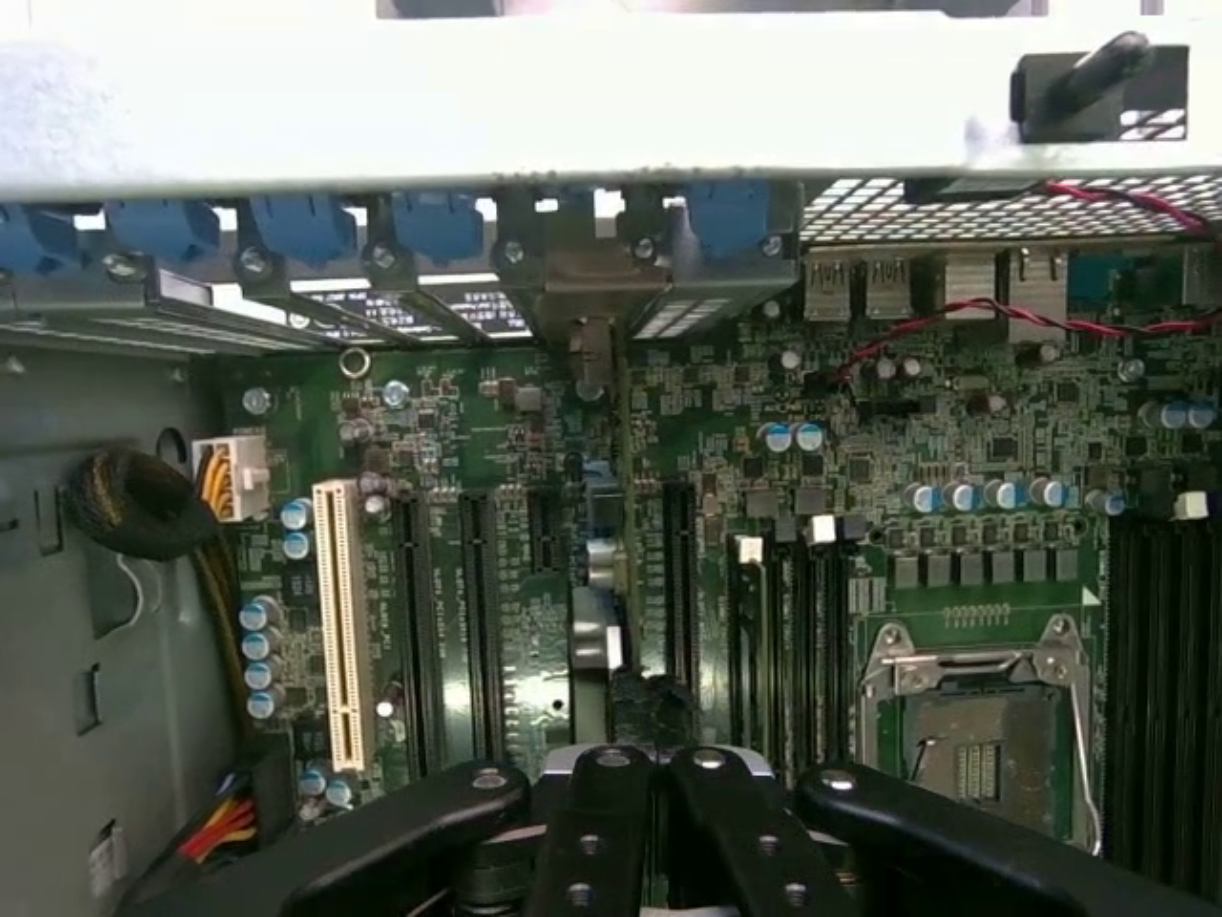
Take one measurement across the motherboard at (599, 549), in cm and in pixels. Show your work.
True span ≈ 27.9 cm
Opposite edges: (231, 536), (1111, 568)
Span in the image = √((1111 - 231)² + (568 - 536)²) = 881 px
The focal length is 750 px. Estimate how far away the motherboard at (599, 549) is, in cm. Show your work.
Depth = focal length · true span / span in the image = 750 · 27.9 / 881 = 23.8 cm
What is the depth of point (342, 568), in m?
0.219
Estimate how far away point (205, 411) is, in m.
0.226
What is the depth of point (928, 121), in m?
0.080
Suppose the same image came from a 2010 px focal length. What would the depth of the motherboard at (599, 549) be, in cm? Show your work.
Depth = focal length · true span / span in the image = 2010 · 27.9 / 881 = 63.7 cm
